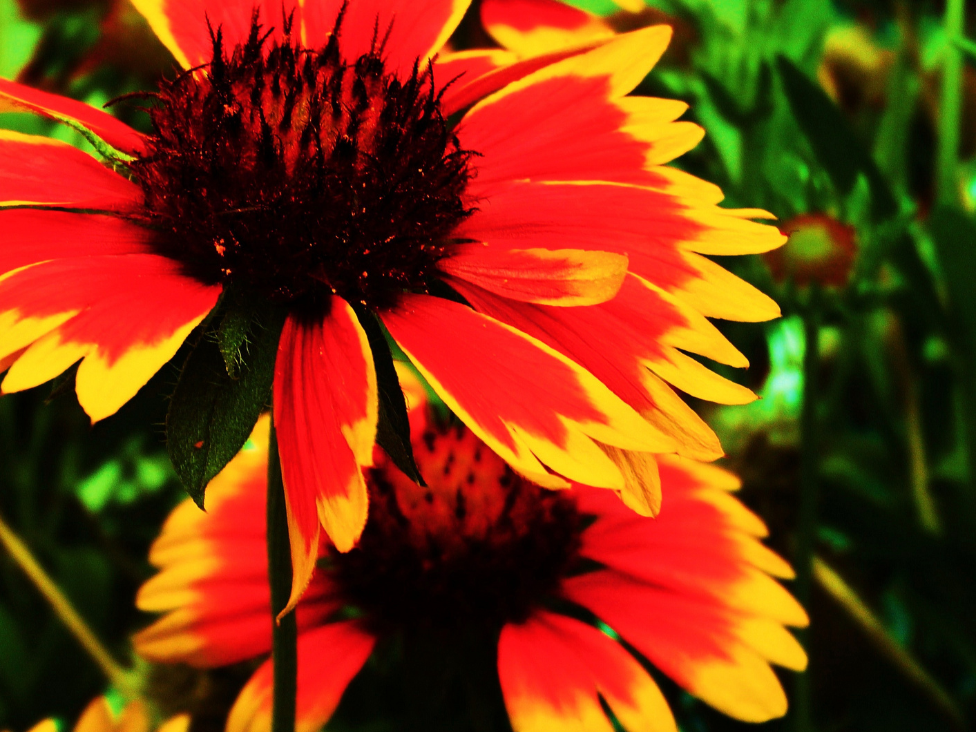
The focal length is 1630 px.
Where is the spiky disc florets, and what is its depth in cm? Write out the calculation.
Position in the image: (301, 173)
Edges: (150, 150), (466, 207)
Size in pixels = sqrt((466 - 150)^2 + (207 - 150)^2) = 321 px
Actual size: about 2.8 cm
Distance from the camera = focal length * actual size / size in pixels = 1630 * 2.8 / 321 = 14.2 cm
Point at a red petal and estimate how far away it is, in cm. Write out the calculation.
Position in the image: (324, 431)
Edges: (293, 604), (333, 295)
Size in pixels = sqrt((333 - 293)^2 + (604 - 295)^2) = 312 px
Actual size: about 2.4 cm
Distance from the camera = focal length * actual size / size in pixels = 1630 * 2.4 / 312 = 12.5 cm
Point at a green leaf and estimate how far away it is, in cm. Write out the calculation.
Position in the image: (221, 397)
Edges: (183, 482), (270, 310)
Size in pixels = sqrt((270 - 183)^2 + (482 - 310)^2) = 193 px
Actual size: about 1.5 cm
Distance from the camera = focal length * actual size / size in pixels = 1630 * 1.5 / 193 = 12.7 cm
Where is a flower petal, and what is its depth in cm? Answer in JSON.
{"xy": [82, 314], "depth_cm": 13.0}
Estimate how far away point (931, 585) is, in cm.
23.0
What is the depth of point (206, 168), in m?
0.138
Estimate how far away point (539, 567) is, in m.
0.175
